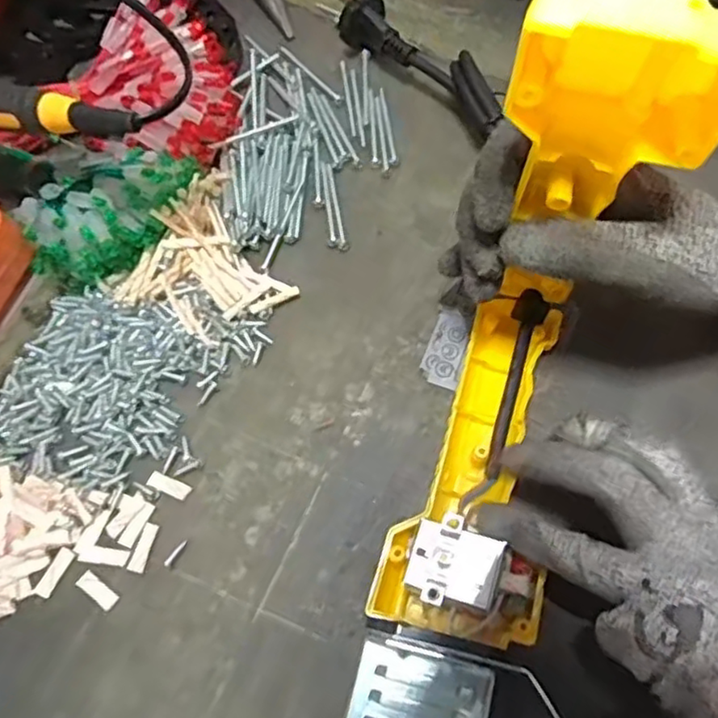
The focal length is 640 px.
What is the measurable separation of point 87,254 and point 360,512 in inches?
7.19

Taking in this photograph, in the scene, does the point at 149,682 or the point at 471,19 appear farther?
the point at 471,19

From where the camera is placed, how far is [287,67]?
396mm

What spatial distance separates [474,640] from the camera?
0.840 ft

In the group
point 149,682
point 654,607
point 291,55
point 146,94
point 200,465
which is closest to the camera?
point 654,607

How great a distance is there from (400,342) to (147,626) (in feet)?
0.578

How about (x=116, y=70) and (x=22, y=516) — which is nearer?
(x=22, y=516)

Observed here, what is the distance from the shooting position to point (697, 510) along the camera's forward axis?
0.787 feet

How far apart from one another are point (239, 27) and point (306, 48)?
0.045 metres

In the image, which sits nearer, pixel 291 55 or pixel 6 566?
pixel 6 566

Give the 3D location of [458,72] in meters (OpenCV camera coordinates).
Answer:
(0.061, -0.170, 0.367)

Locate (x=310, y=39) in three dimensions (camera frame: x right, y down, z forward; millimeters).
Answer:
(-29, -207, 409)

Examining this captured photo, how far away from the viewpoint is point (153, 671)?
28.5cm

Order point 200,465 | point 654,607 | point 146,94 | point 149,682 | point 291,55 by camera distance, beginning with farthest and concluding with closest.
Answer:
point 291,55 > point 146,94 > point 200,465 > point 149,682 > point 654,607

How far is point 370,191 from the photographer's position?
37.0 cm

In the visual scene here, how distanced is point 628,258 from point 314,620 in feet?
0.670

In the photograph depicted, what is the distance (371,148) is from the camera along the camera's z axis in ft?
1.233

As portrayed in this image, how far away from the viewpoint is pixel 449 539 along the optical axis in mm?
260

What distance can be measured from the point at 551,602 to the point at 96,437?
228 mm

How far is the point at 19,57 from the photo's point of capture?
15.62 inches

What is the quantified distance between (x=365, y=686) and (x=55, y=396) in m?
0.201

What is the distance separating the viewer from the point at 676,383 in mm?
316

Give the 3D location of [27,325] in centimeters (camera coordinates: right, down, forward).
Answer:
(-16.0, -1.7, 33.0)
